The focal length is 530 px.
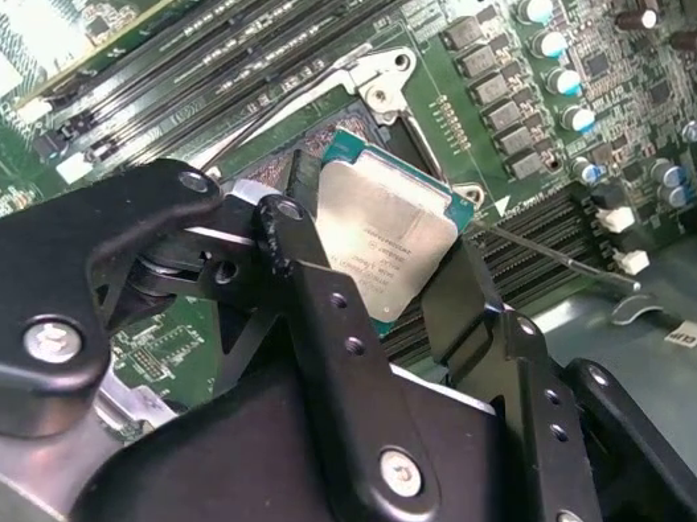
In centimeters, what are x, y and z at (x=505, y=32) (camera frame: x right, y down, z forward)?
(5.3, -7.7, 17.4)

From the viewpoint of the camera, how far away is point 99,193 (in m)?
0.086

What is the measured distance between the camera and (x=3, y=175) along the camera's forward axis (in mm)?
183

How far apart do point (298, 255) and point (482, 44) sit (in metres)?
0.117

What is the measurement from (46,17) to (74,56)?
0.52 inches

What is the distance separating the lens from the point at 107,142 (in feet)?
0.577

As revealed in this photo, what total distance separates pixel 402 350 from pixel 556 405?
13.1cm

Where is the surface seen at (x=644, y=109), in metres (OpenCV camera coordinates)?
(0.109, -0.056, 0.190)

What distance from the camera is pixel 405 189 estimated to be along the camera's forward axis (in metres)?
0.140

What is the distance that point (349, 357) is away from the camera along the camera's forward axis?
7.5 centimetres

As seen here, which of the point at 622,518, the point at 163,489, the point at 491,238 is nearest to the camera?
the point at 163,489

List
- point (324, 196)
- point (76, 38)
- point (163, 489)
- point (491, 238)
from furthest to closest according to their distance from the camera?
point (491, 238) → point (76, 38) → point (324, 196) → point (163, 489)

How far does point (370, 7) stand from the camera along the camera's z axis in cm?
16.7

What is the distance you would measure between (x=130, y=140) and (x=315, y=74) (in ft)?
0.223

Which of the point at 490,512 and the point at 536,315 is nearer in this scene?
the point at 490,512

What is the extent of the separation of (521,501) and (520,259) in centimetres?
15.0

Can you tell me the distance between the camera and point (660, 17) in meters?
0.176

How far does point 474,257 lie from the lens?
141mm

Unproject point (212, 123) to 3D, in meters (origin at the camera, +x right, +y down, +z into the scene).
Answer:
(-0.047, -0.048, 0.179)

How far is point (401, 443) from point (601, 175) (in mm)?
167

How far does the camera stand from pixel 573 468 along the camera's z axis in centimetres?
8.0

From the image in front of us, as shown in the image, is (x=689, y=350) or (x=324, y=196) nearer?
(x=324, y=196)
